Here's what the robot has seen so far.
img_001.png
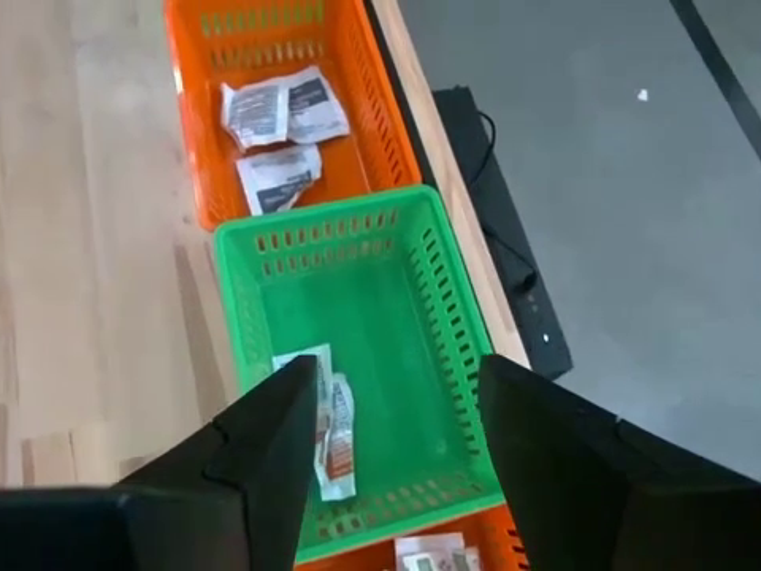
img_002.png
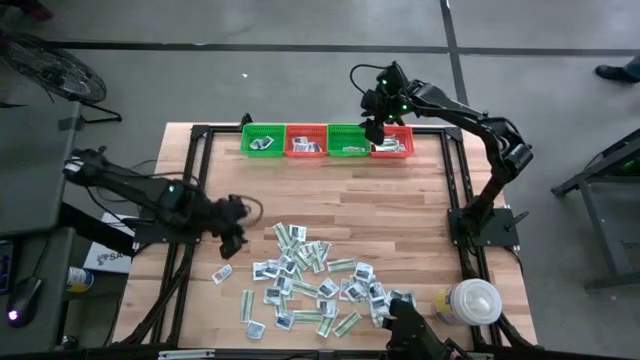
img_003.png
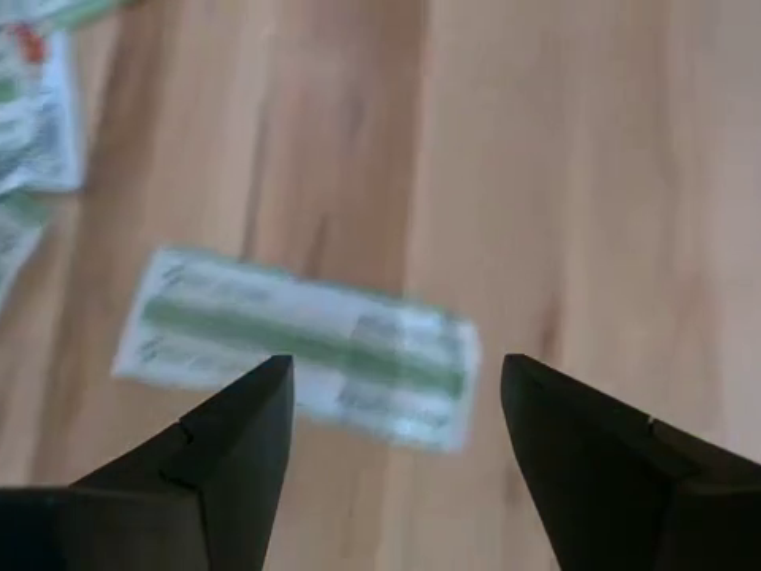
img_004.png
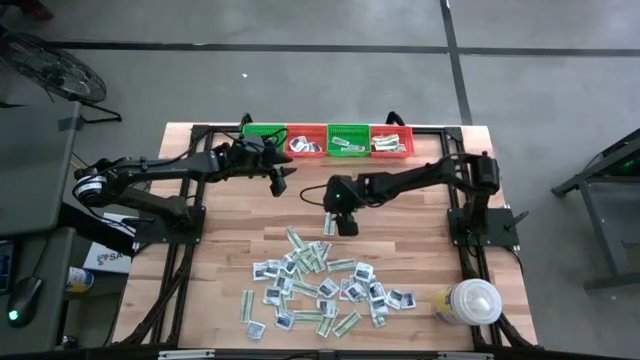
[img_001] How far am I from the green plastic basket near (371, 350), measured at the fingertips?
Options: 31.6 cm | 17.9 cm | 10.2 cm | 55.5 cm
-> 17.9 cm
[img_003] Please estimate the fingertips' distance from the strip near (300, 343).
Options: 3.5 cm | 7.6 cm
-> 3.5 cm
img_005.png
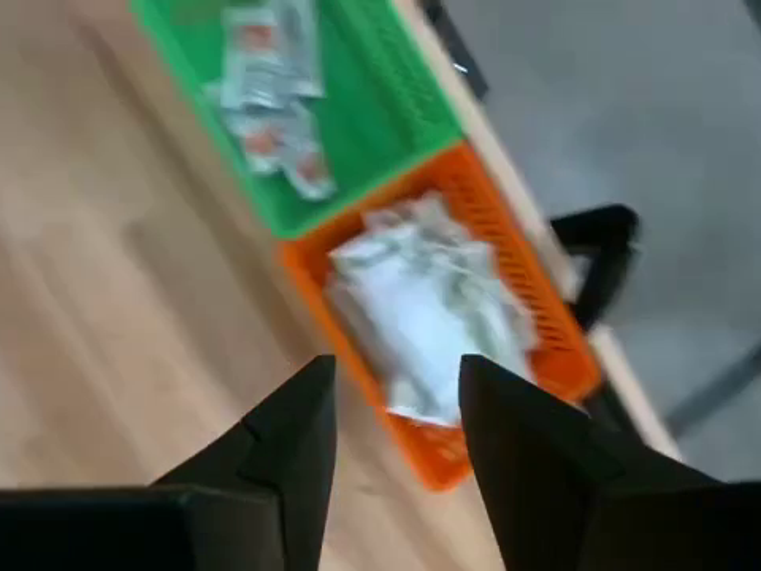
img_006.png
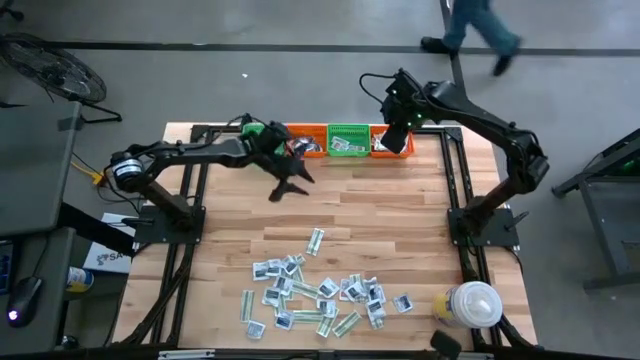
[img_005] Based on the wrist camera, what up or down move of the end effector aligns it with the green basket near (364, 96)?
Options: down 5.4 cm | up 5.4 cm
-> up 5.4 cm
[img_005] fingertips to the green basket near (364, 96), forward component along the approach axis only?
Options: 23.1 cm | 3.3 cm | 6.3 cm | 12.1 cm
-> 23.1 cm
